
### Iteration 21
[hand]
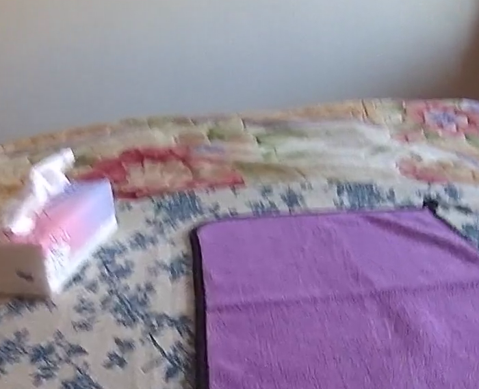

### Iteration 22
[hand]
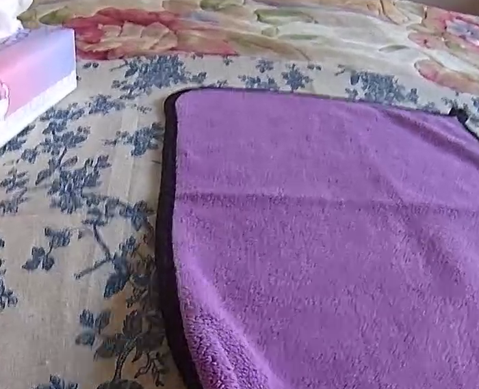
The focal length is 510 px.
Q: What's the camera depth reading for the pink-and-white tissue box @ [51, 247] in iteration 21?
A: 420 millimetres
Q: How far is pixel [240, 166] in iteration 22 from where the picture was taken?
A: 332 millimetres

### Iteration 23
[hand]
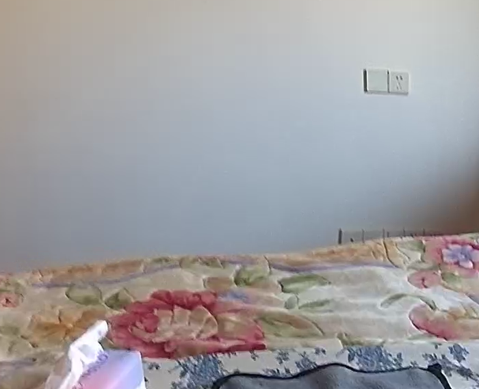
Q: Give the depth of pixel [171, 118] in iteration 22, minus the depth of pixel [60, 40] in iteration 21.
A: -1253 millimetres
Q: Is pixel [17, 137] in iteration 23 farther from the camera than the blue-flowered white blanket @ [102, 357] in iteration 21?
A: Yes
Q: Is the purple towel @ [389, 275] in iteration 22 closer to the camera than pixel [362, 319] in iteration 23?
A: Yes
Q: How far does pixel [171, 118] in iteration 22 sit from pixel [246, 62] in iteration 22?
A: 164 millimetres
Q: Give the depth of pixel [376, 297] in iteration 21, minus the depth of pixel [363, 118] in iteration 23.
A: -1417 millimetres
